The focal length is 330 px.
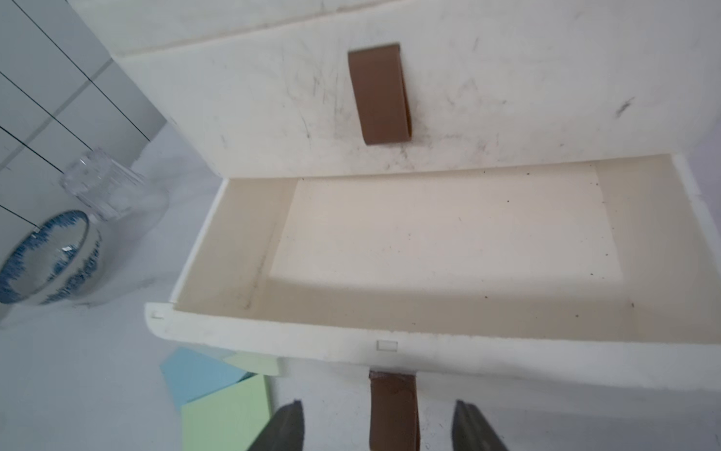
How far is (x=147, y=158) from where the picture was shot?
1.939ft

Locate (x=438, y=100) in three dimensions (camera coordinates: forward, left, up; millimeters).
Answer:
(139, -34, 50)

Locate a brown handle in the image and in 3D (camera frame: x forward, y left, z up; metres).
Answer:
(394,413), at (0.137, -0.015, -0.076)

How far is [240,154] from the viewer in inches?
7.78

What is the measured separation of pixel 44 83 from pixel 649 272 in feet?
2.402

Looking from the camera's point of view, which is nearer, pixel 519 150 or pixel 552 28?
pixel 552 28

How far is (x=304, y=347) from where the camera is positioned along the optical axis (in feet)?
0.445

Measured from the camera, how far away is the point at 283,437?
7.8cm

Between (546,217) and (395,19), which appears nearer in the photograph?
(395,19)

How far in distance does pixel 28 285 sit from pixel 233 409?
33.5 centimetres

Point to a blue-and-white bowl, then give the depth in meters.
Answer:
[46,260], 0.444 meters

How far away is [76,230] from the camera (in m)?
0.454

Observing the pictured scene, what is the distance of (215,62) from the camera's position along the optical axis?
0.496ft

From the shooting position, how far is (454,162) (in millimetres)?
161

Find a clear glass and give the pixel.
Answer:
(111, 186)

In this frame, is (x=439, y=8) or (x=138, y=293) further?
(x=138, y=293)

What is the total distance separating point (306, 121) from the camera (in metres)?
0.165

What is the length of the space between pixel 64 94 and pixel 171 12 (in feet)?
1.812

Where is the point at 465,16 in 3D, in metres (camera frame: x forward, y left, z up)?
(0.113, -0.037, 0.067)

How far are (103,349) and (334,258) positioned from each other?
1.053 ft
